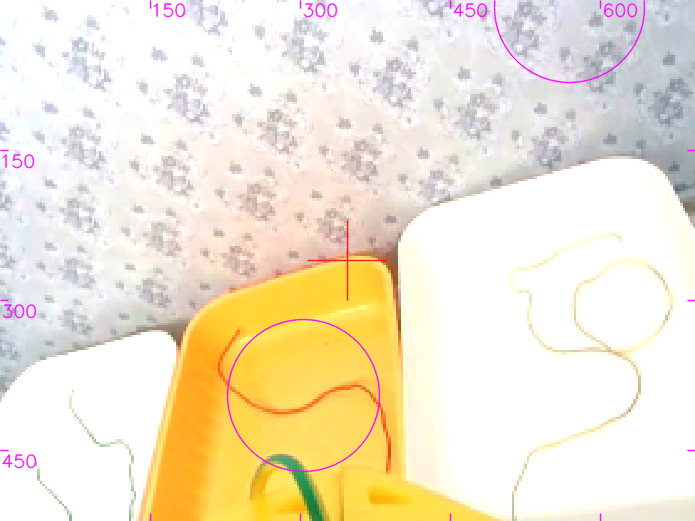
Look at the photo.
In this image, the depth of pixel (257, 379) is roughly 67cm.
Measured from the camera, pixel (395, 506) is 8cm away.
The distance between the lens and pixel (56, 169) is 58cm.
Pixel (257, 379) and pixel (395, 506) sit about 61cm from each other.
